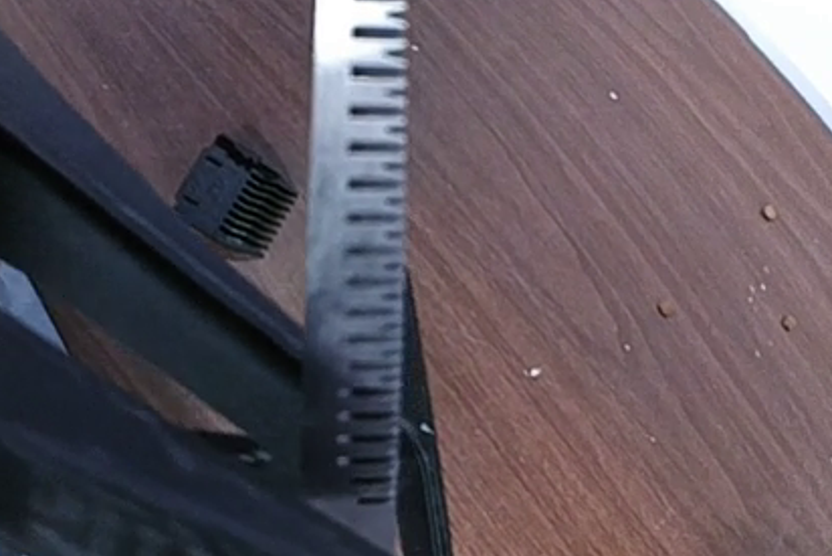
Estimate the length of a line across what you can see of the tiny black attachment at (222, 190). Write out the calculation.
Physical size ≈ 5.5 cm
Edge pixels: (190, 171), (280, 225)
Size in the image = √((280 - 190)² + (225 - 171)²) = 105 px
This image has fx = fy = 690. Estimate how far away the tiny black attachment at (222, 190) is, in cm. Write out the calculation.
Distance from the camera = focal length · physical size / size in the image = 690 · 5.5 / 105 = 36.1 cm
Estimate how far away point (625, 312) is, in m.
0.34
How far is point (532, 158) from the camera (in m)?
0.36
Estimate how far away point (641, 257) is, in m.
0.35
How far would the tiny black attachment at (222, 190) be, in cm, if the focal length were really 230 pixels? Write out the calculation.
Distance from the camera = focal length · physical size / size in the image = 230 · 5.5 / 105 = 12.0 cm
